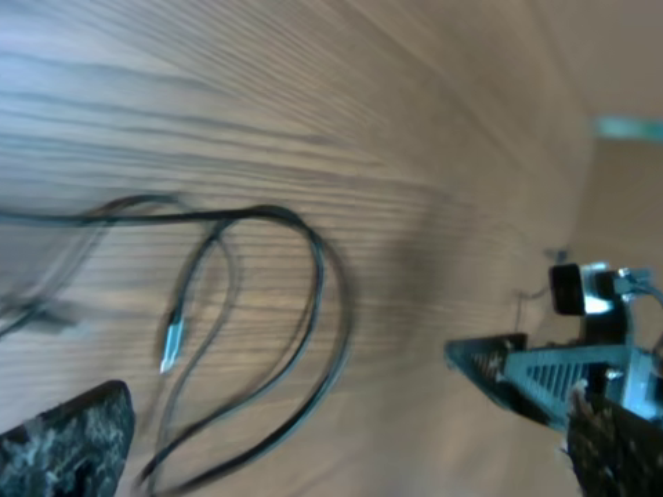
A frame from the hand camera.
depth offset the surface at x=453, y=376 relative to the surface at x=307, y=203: 273 millimetres
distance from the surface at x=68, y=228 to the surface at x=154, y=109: 72 millimetres
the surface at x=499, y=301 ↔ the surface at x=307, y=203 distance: 450 millimetres
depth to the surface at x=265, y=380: 337 millimetres
